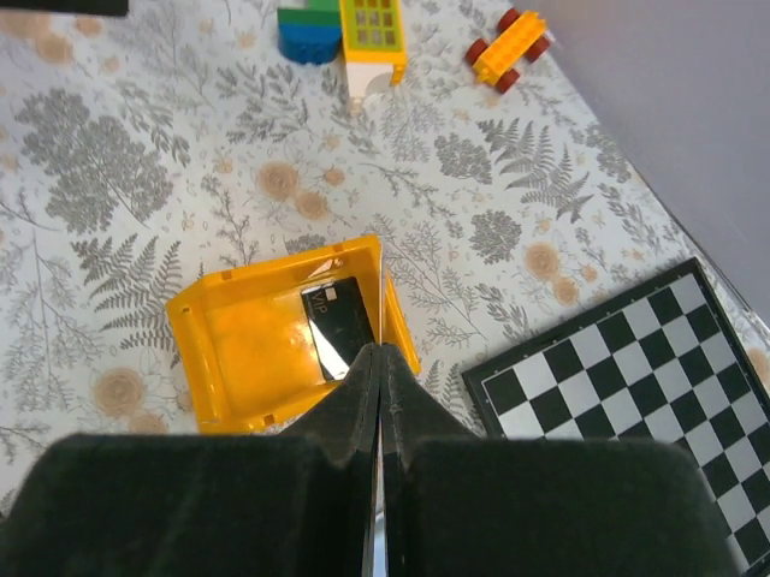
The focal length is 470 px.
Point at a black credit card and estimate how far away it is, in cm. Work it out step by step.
Location: (335, 309)
Edge pixels: (313, 337), (369, 321)
Apparent span = √((369 − 313)² + (337 − 321)²) = 58 px
Actual span ≈ 5.4 cm
Distance = focal length × actual span ÷ apparent span = 470 × 5.4 ÷ 58 = 43.8 cm
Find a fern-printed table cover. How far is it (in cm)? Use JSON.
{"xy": [172, 155], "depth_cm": 44.5}
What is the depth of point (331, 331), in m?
0.441
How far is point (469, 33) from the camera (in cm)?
54.8
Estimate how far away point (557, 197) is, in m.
0.530
